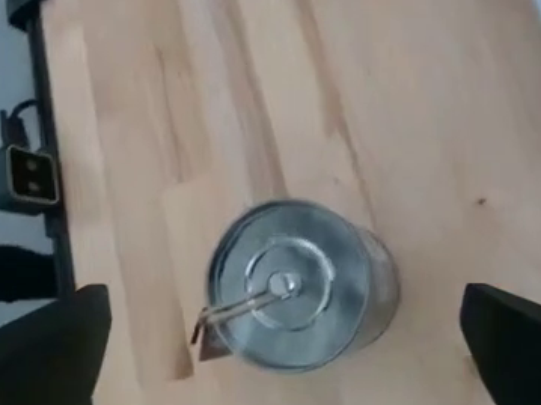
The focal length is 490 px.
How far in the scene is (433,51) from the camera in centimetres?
29.7

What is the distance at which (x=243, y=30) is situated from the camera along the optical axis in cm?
35.2

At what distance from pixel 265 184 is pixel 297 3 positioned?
126 mm

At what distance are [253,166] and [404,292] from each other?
126 millimetres

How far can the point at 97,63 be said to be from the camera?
0.404m

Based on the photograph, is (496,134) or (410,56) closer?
(496,134)

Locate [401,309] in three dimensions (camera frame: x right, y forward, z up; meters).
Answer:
(0.073, 0.278, -0.061)

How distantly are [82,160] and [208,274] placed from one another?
220 millimetres

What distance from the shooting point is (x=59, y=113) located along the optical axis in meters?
0.412

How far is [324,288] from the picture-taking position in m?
0.205

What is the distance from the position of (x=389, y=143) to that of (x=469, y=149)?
0.144 ft

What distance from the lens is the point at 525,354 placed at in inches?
3.46

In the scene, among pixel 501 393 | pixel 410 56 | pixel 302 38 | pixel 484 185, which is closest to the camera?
pixel 501 393

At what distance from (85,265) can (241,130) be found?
0.164 metres

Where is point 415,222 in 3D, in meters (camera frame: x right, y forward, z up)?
(0.082, 0.283, -0.012)

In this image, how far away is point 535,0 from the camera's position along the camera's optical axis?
0.278 metres

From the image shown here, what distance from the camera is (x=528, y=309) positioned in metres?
0.092

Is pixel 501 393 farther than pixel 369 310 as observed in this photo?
No

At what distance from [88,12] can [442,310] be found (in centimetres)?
36.9

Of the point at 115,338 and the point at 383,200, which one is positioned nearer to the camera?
the point at 383,200

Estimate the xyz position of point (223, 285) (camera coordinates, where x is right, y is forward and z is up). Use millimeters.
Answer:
(-22, 222, -38)

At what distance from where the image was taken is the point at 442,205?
0.917 ft

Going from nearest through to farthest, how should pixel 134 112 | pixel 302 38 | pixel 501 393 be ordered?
pixel 501 393
pixel 302 38
pixel 134 112
